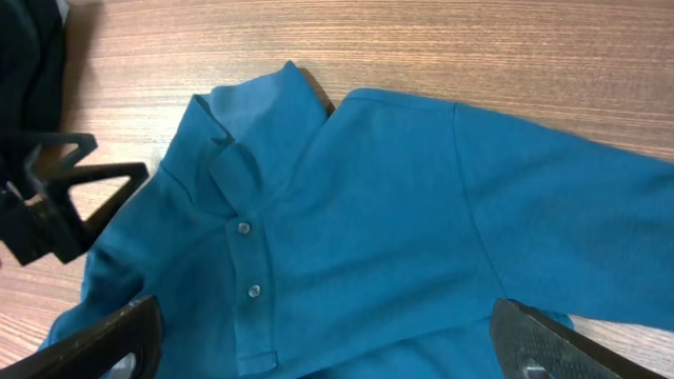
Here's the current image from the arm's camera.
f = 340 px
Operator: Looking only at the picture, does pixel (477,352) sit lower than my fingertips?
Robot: yes
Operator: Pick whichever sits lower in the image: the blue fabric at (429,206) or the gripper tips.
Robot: the gripper tips
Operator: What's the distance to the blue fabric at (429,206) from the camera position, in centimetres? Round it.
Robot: 29 cm
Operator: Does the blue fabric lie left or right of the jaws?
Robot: right
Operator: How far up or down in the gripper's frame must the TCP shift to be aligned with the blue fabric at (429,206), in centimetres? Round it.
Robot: 6 cm down
